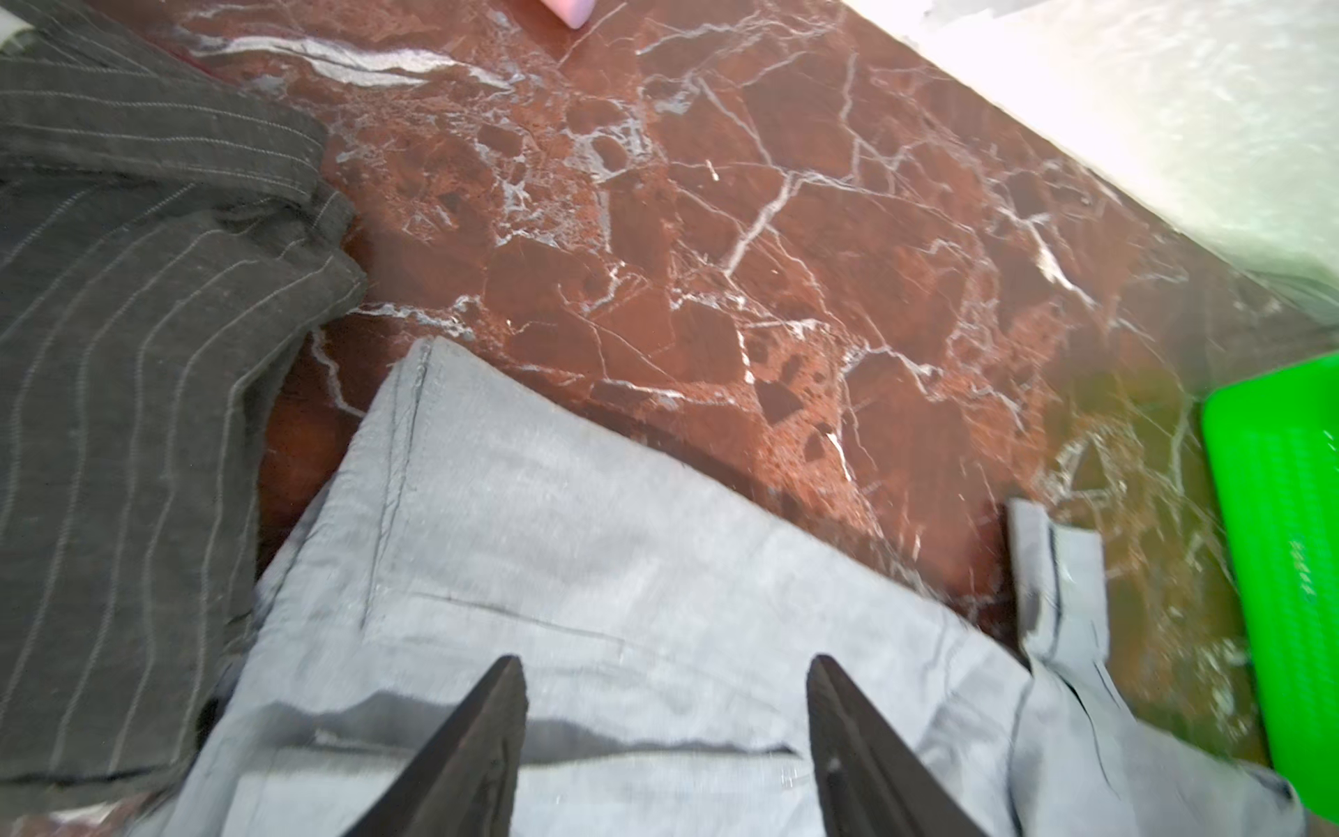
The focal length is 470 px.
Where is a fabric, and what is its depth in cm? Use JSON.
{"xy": [174, 266], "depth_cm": 13.1}
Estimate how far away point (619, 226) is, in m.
0.245
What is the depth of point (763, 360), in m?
0.263
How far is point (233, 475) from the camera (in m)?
0.130
